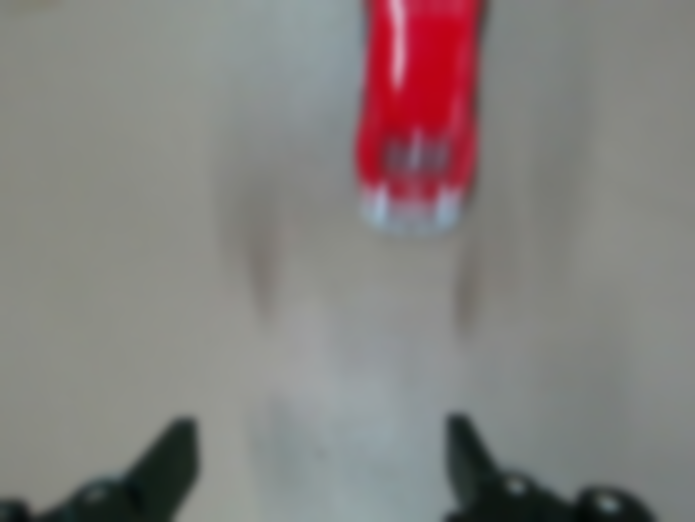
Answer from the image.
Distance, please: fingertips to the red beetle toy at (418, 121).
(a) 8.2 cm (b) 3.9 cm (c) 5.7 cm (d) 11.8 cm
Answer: d
